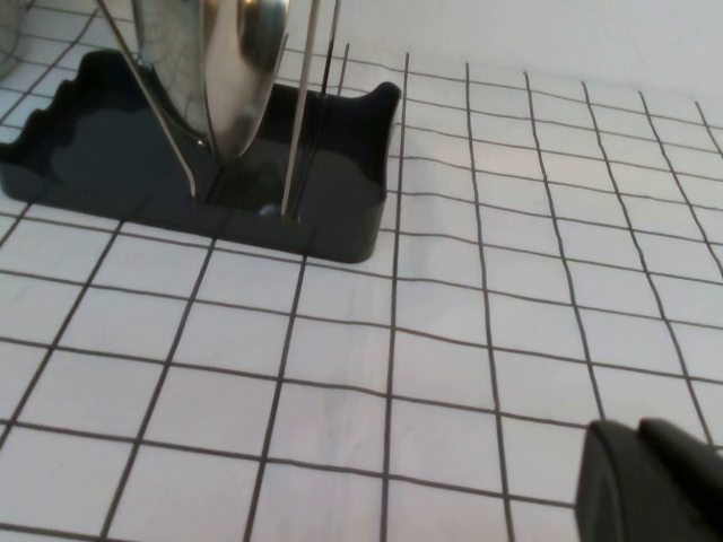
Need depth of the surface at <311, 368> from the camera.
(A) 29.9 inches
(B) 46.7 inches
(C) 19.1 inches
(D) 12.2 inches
(D) 12.2 inches
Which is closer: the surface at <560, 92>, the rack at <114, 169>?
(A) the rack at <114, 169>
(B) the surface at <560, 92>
(A) the rack at <114, 169>
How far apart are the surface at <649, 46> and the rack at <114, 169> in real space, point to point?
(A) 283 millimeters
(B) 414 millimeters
(B) 414 millimeters
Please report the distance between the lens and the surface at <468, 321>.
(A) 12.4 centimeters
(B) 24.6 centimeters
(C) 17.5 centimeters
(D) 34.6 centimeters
(D) 34.6 centimeters
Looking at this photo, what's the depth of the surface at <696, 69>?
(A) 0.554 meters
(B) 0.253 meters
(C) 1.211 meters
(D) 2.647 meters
(A) 0.554 meters
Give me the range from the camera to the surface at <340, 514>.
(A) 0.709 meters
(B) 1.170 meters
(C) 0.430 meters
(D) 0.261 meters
(D) 0.261 meters
